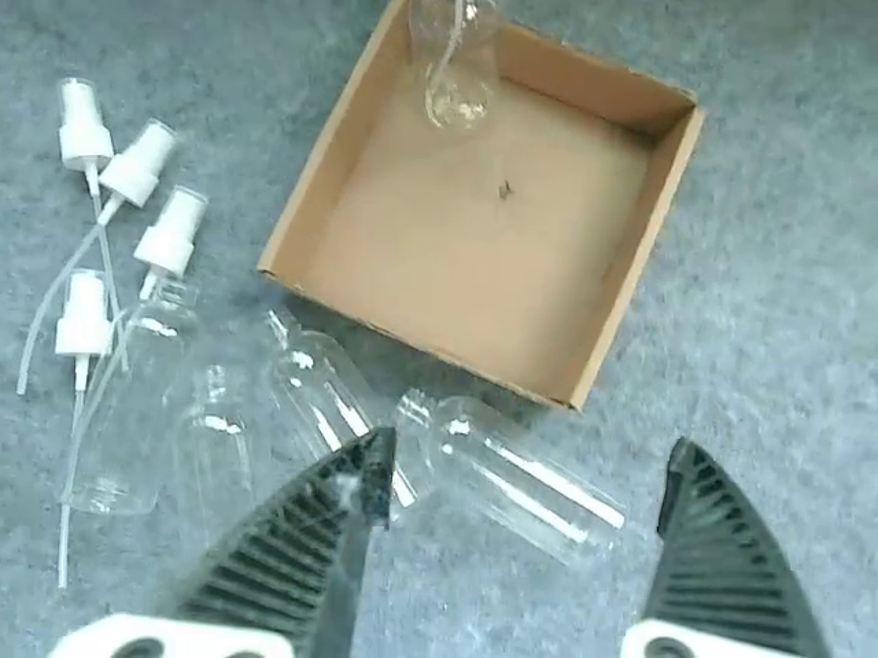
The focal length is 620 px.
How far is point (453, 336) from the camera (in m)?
0.303
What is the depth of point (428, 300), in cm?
30.5
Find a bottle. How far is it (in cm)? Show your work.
Position in the image: (117, 462)
Opposite edges: (104, 513), (160, 285)
Span in pixels = sqrt((160 - 104)^2 + (513 - 285)^2) = 235 px
Actual span: about 11.2 cm
Distance = focal length * actual span / span in pixels = 620 * 11.2 / 235 = 29.5 cm
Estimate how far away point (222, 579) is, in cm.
8.5
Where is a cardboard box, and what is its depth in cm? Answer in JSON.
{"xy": [491, 250], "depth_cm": 30.9}
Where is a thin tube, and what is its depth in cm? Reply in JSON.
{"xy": [89, 239], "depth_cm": 31.1}
